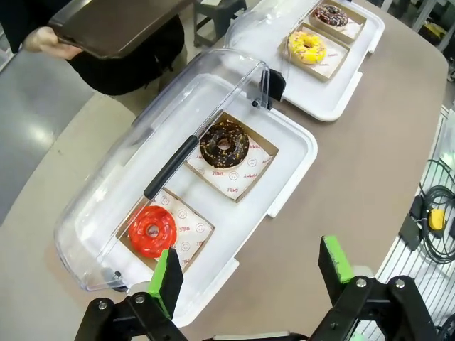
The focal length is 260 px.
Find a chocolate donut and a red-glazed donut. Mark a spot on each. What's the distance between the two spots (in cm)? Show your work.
Chocolate donut: pixel (225, 145), depth ≈ 48.4 cm
Red-glazed donut: pixel (152, 232), depth ≈ 44.4 cm
Difference in the image plane ≈ 20.7 cm
Depth difference = 48.4 - 44.4 = 4.0 cm
Distance = √(difference in the image plane² + depth difference²) = √(20.7² + 4.0²) = 21.1 cm
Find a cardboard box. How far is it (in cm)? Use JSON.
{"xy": [348, 35], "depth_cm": 56.1}
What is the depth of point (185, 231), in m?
0.462
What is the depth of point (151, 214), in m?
0.448
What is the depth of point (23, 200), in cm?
142.7
